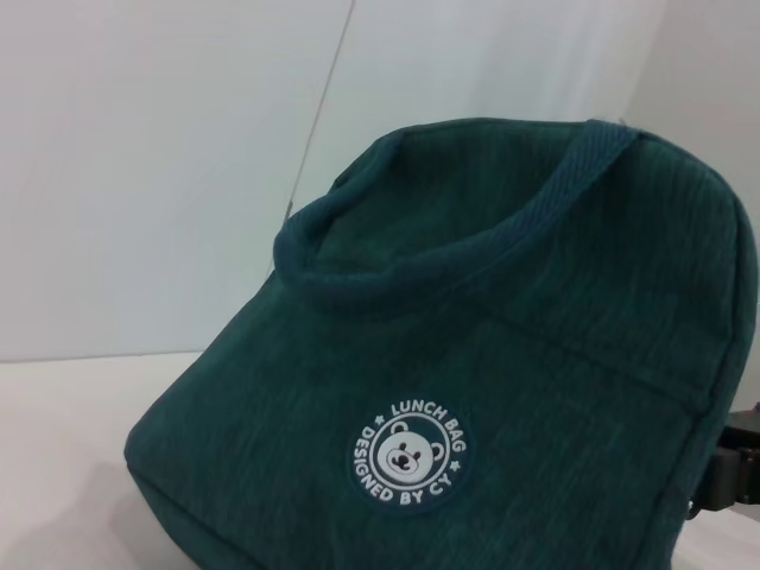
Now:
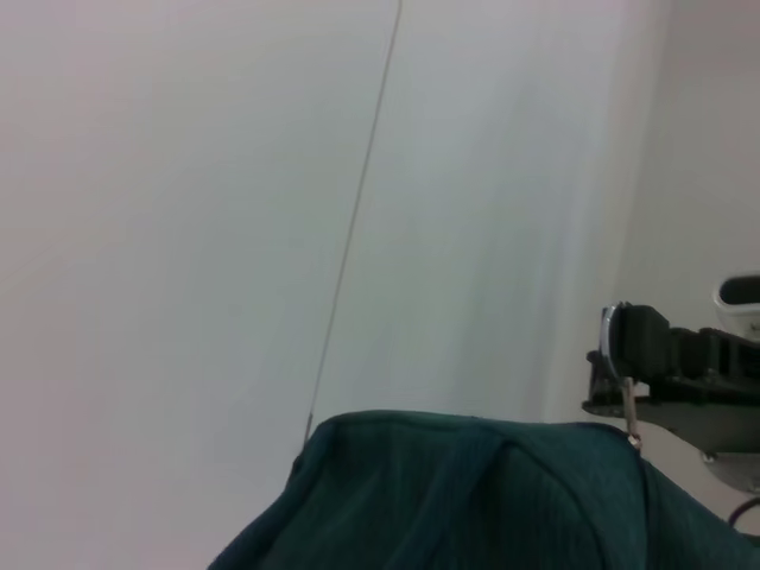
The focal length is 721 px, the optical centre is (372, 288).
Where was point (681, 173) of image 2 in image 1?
[705, 16]
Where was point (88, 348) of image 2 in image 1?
[55, 67]
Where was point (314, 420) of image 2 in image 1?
[294, 206]
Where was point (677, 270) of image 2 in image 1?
[681, 120]
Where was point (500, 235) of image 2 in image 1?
[508, 45]
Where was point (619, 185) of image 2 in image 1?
[639, 19]
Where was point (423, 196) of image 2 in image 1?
out of view
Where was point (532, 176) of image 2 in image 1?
out of view
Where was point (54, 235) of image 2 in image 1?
out of view
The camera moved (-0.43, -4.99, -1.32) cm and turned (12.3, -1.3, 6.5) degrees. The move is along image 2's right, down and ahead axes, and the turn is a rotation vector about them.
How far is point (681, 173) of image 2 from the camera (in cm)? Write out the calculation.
Match in image 1: (705, 16)
Lens distortion: small
Without the rotation = (705, 16) rotated by (-12.3, 1.3, -6.5) degrees = (682, 146)
Parallax in y = 146 - 173 = -27 px
Pixels from centre = 146 - 288 = -142 px
Depth = (focal length * move down - pixels from centre * move ahead) / parallax = (721 * (-4.99) - (-142) * (-1.32)) / (-27) = (-3597.79 - 187.44) / (-27) = -3785.23 / (-27) = 140.2 cm
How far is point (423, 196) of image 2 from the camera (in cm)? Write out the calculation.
Match in image 1: out of view, so can't triangulate
Depth ~ 74.8 cm
